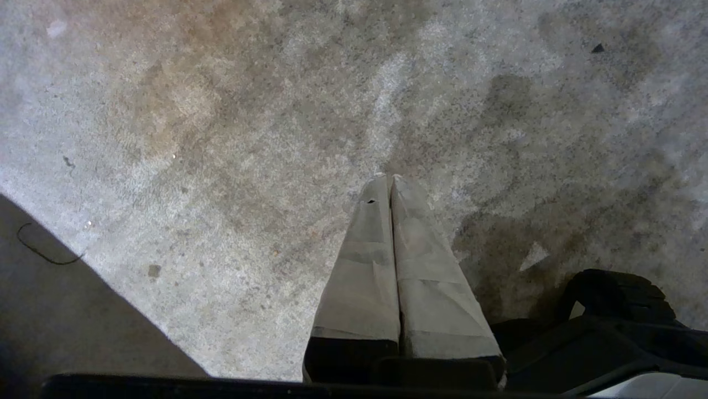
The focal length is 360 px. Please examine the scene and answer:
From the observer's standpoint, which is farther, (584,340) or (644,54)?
(644,54)

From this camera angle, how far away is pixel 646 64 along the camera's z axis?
44.2cm

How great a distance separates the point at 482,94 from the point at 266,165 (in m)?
0.298

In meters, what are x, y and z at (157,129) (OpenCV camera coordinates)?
(-0.264, -0.100, 0.479)

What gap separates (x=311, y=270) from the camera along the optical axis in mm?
521

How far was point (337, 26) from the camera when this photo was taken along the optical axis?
44.2 centimetres

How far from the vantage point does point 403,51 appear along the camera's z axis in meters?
0.447

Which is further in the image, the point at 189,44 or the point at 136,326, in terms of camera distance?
the point at 136,326

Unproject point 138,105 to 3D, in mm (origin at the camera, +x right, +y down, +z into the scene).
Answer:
(-286, -131, 472)

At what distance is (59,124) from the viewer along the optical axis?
0.482 m

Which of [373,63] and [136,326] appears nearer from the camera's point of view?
[373,63]

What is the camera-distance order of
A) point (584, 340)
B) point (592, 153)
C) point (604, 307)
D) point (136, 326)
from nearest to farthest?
point (584, 340)
point (604, 307)
point (592, 153)
point (136, 326)

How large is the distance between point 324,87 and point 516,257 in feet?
1.168

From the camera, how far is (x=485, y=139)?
47.1 cm

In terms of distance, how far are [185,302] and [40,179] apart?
26.6 cm

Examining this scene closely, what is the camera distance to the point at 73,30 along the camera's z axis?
0.453 meters

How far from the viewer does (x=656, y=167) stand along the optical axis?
47.2cm

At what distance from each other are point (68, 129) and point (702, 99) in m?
0.832

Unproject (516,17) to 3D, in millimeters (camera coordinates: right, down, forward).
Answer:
(199, -228, 434)

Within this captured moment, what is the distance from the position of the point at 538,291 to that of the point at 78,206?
677mm

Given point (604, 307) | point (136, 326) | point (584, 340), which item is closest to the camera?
point (584, 340)

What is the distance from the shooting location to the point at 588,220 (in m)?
0.493

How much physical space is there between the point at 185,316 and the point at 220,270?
0.100 metres
